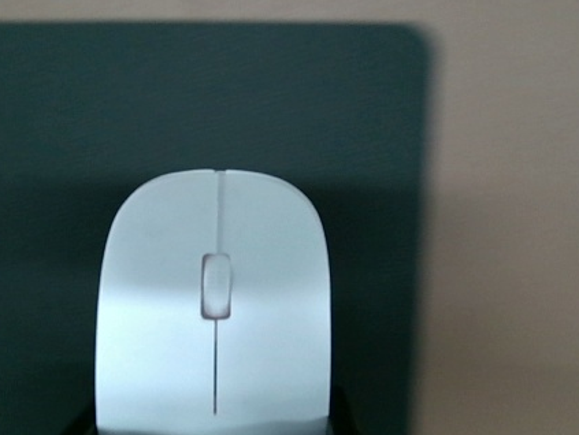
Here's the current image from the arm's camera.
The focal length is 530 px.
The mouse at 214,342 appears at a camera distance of 12.4 cm.
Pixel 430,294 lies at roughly 19.6 cm from the camera.
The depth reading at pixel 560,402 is 20.9 cm.
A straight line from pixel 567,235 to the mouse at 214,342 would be 13.9 cm long.
